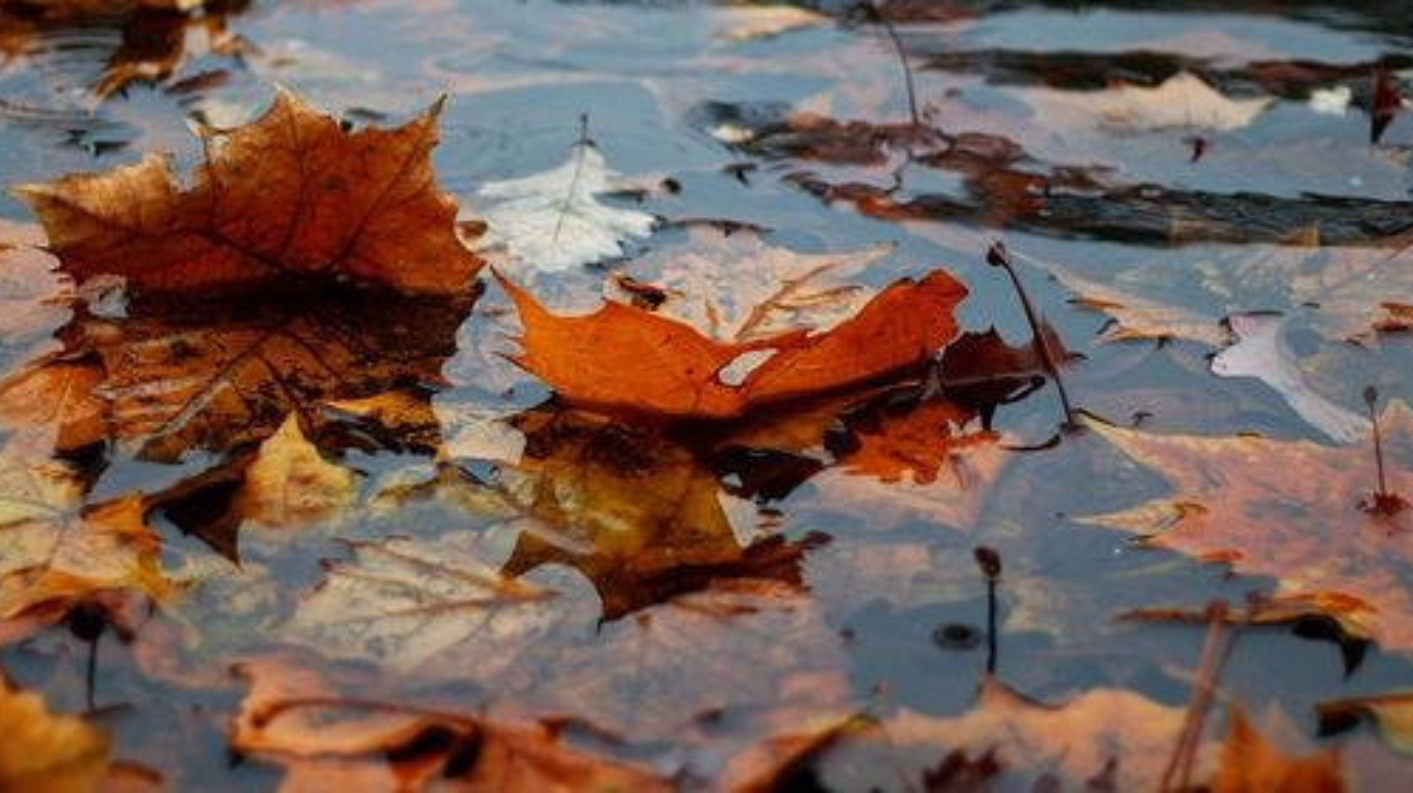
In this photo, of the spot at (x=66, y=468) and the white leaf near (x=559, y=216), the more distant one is the white leaf near (x=559, y=216).
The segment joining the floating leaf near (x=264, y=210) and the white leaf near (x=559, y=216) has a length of 117 mm.
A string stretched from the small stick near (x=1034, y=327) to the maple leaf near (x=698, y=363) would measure 101 mm.
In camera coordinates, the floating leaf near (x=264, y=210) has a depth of 731 mm.
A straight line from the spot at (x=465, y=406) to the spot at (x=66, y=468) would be 110 mm long.
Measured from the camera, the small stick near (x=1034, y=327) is 706 mm away.
